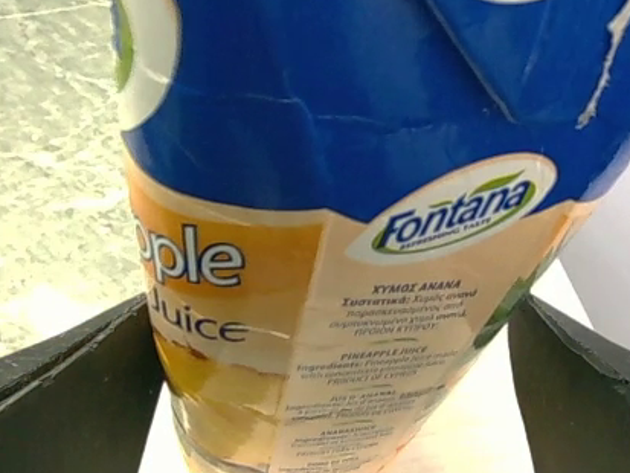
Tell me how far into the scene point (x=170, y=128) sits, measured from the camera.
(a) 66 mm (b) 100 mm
a
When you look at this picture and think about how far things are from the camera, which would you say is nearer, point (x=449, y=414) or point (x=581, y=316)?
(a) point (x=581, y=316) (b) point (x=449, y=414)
b
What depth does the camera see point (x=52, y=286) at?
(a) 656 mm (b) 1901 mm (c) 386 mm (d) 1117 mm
a
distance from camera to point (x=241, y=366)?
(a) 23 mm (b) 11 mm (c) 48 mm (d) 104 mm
d
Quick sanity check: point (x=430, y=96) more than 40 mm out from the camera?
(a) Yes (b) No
a
